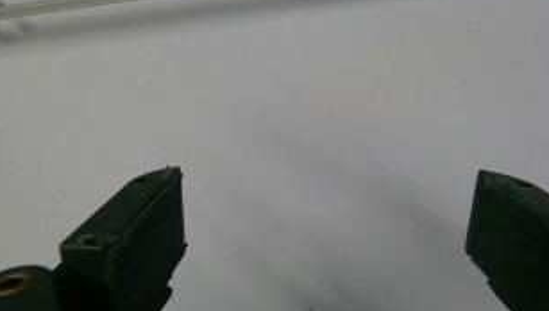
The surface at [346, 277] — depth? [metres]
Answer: Its depth is about 0.143 metres.
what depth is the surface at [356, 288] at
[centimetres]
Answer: It's about 14.0 centimetres away.
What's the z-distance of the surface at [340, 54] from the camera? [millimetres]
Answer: The camera is 213 millimetres from the surface at [340, 54].
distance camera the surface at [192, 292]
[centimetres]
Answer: 14.7 centimetres, roughly.
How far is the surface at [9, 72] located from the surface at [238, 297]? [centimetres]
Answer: Around 20.1 centimetres.
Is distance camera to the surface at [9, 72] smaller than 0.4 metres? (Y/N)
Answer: Y
